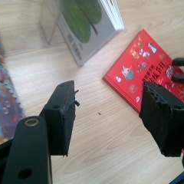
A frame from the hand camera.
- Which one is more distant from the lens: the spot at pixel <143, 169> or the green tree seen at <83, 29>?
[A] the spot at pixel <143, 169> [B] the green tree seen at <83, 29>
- A
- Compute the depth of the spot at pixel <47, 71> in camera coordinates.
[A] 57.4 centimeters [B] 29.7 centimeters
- B
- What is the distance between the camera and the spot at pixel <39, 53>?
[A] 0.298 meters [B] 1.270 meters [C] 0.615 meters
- A
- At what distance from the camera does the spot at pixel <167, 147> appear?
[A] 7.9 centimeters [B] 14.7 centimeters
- A
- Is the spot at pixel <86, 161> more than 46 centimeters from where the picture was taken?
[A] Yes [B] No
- B
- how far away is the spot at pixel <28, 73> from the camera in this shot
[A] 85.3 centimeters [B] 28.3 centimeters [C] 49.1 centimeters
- B
